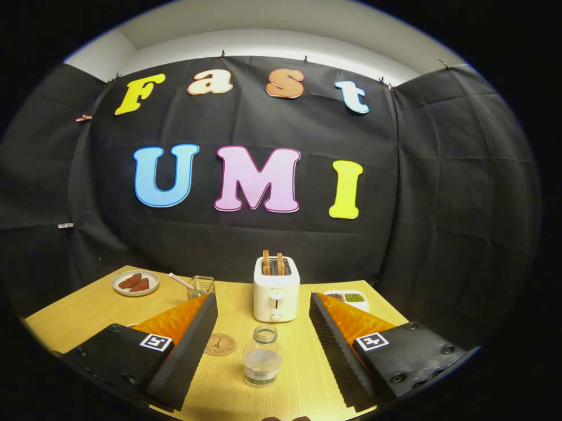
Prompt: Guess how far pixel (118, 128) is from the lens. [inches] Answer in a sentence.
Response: In camera coordinates, pixel (118, 128) has a depth of 25.7 inches.

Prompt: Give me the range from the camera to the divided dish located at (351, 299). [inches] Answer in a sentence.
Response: Along the camera's viewing axis, the divided dish located at (351, 299) is 21.4 inches out.

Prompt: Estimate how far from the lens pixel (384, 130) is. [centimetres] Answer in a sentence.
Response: Pixel (384, 130) sits 86.3 centimetres from the camera.

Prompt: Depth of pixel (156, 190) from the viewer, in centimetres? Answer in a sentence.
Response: Along the camera's viewing axis, pixel (156, 190) is 70.5 centimetres out.

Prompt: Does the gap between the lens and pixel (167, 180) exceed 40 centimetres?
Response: yes

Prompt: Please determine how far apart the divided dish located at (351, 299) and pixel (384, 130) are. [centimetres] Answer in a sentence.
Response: The real-world distance between the divided dish located at (351, 299) and pixel (384, 130) is approximately 96.4 centimetres.

